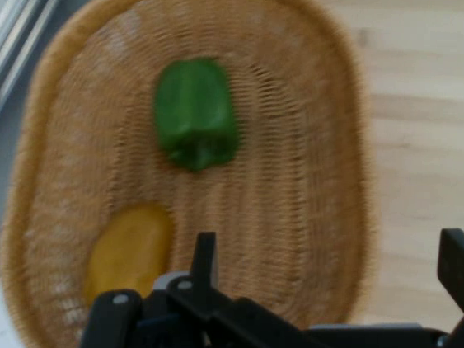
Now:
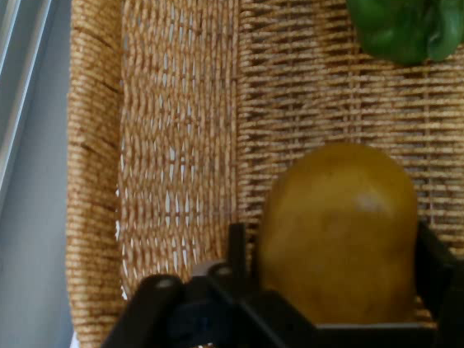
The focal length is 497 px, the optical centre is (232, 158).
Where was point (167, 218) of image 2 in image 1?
[54, 235]
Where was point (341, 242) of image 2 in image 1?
[135, 237]
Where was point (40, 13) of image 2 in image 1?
out of view
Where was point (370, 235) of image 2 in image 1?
[148, 234]
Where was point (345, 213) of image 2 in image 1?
[139, 224]
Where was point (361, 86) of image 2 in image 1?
[170, 180]
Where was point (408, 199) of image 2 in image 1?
[169, 223]
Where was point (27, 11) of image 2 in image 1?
out of view
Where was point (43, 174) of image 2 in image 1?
out of view
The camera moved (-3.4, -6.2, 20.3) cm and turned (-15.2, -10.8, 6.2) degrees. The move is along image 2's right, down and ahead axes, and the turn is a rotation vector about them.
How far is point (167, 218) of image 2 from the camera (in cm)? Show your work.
Match in image 1: (54, 235)
Lens distortion: small
With the camera's turn undone = (54, 235) rotated by (15.2, 10.8, -6.2) degrees = (157, 115)
Disparity in y = 115 − 218 = -103 px
Pixels from centre = 115 − 158 = -43 px
Depth = (focal length × move down − pixels from centre × move ahead) ÷ disparity = (497 × (-6.2) − (-43) × 20.3) ÷ (-103) = (-3081.4 − (-872.9)) ÷ (-103) = -2208.5 ÷ (-103) = 21.4 cm
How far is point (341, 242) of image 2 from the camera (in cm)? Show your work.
Match in image 1: (135, 237)
Lens distortion: small
With the camera's turn undone = (135, 237) rotated by (15.2, 10.8, -6.2) degrees = (232, 109)
Disparity in y = 109 − 242 = -133 px
Pixels from centre = 109 − 158 = -49 px
Depth = (focal length × move down − pixels from centre × move ahead) ÷ disparity = (497 × (-6.2) − (-49) × 20.3) ÷ (-133) = (-3081.4 − (-994.7)) ÷ (-133) = -2086.7 ÷ (-133) = 15.7 cm
